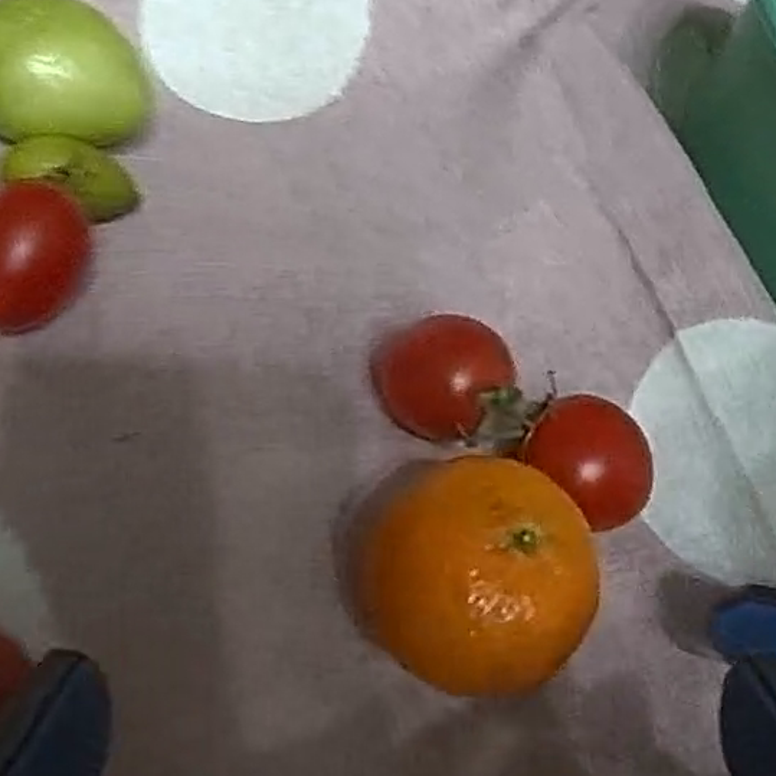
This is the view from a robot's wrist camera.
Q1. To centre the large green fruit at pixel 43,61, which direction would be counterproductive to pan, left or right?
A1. right

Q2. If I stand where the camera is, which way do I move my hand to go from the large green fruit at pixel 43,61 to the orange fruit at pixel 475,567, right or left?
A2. right

